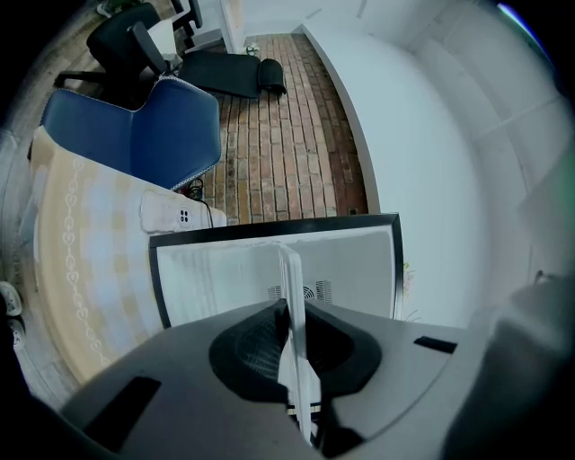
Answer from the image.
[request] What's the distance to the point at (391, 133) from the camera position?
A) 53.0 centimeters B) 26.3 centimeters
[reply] A) 53.0 centimeters
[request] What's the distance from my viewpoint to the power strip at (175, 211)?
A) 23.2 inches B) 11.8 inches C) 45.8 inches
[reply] B) 11.8 inches
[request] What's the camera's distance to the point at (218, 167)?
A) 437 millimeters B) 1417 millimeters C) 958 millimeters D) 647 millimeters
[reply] D) 647 millimeters
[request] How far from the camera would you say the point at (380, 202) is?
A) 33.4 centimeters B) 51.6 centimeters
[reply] B) 51.6 centimeters
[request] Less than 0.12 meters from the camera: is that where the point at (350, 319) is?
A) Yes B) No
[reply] A) Yes
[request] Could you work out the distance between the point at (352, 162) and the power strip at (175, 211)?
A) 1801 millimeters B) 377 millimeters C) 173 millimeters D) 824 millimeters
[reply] D) 824 millimeters
